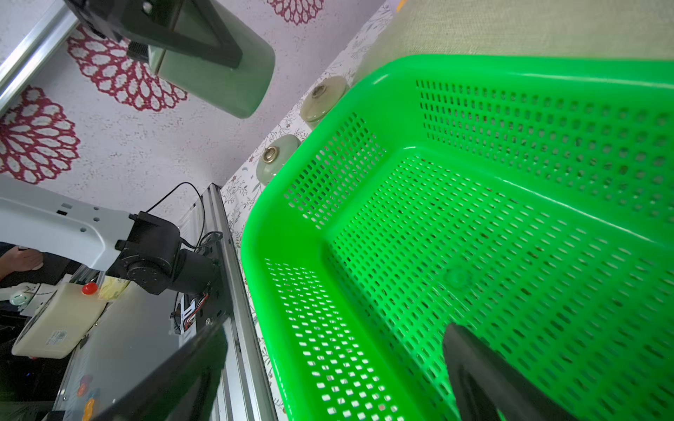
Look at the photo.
How far off are the gripper fingertips from the basket @ (471, 199)?
From the fingertips, the distance to the basket @ (471, 199) comes to 20.6 cm.
